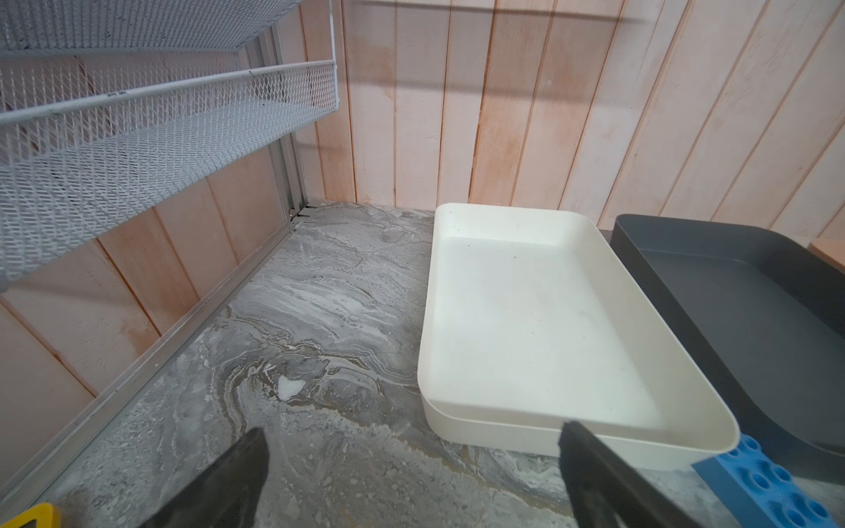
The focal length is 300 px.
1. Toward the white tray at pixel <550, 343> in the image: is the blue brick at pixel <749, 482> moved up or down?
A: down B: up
B: up
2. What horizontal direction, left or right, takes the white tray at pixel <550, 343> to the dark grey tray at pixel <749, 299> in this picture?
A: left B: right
B: right
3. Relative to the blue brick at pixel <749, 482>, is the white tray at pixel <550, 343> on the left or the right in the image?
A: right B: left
B: left
